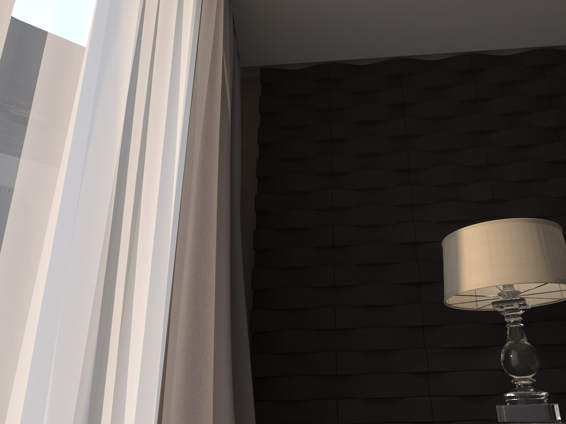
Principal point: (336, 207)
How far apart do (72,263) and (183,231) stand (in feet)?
2.39

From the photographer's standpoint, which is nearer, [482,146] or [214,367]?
[214,367]

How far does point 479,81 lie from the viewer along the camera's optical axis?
2.71 m

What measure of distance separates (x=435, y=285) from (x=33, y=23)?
1.96 metres

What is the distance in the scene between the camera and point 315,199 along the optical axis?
248 centimetres

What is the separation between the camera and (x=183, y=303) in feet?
4.76

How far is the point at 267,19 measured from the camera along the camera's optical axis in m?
2.48

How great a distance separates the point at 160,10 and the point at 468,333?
1.74 m

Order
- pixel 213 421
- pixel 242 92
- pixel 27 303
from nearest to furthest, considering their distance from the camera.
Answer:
pixel 27 303, pixel 213 421, pixel 242 92

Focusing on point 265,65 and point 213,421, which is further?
point 265,65

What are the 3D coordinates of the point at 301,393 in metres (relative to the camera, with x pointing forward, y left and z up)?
(2.12, 0.15, -0.81)

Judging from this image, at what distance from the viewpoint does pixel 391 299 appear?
2.25 meters

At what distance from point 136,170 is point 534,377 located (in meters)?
1.87

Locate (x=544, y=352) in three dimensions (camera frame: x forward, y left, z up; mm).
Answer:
(2128, -908, -637)

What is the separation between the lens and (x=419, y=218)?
7.96 ft

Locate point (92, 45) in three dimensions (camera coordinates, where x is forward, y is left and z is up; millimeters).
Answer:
(843, 423, 281)

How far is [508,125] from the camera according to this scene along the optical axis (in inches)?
102

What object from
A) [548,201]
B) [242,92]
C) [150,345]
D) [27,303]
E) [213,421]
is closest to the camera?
[27,303]

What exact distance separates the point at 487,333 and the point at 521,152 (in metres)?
0.96

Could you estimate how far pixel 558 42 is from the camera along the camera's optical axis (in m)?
2.69

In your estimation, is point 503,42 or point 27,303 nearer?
point 27,303

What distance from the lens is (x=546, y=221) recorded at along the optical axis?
165cm

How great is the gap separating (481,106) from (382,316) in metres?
1.26
